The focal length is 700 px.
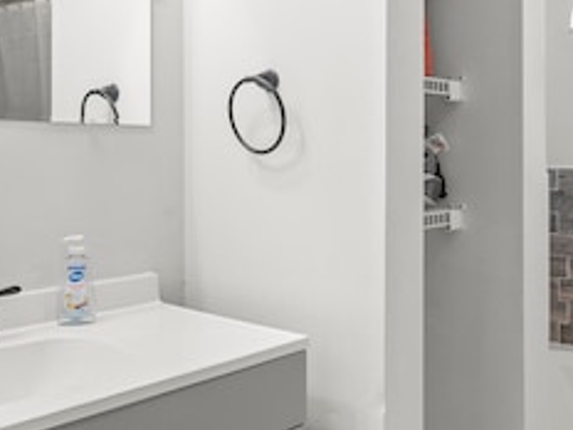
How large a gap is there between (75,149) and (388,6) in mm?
748

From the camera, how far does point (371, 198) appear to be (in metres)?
1.37

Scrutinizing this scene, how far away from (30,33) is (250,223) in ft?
2.04

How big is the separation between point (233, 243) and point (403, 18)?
2.11 feet

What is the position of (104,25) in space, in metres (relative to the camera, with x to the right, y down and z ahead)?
(-0.41, -0.43, 1.58)

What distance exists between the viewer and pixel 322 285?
4.82 feet

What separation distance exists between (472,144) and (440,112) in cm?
14

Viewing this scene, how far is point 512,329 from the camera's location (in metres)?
1.96

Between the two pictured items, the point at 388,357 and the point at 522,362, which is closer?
the point at 388,357

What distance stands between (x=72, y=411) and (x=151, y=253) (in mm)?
746

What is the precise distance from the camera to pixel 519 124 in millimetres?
1901

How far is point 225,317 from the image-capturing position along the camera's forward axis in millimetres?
1632

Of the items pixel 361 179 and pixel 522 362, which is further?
pixel 522 362

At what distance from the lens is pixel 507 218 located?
6.40 feet

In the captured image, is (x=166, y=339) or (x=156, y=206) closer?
(x=166, y=339)

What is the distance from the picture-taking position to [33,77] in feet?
4.79

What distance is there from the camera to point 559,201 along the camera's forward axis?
10.5ft

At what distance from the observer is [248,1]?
5.11 feet

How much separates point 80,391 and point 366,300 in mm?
588

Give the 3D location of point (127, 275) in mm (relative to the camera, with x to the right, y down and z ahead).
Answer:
(-369, 137, 1651)

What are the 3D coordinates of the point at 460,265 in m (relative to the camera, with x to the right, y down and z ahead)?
(0.51, 0.14, 2.06)
